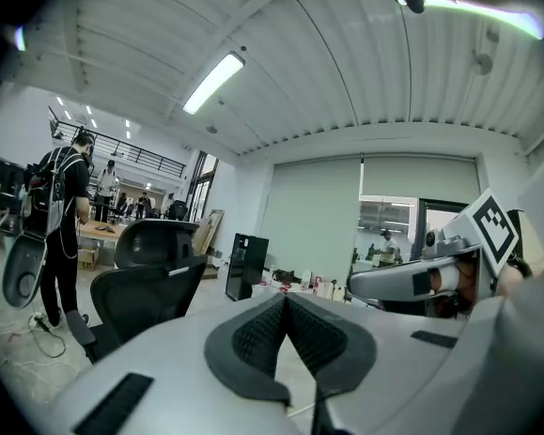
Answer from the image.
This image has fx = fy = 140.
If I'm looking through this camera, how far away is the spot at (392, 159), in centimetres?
162.1
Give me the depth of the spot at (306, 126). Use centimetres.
205.2
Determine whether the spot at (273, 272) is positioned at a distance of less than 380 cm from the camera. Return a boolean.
True
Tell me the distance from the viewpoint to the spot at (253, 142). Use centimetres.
283.3
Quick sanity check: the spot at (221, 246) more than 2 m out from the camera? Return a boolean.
True
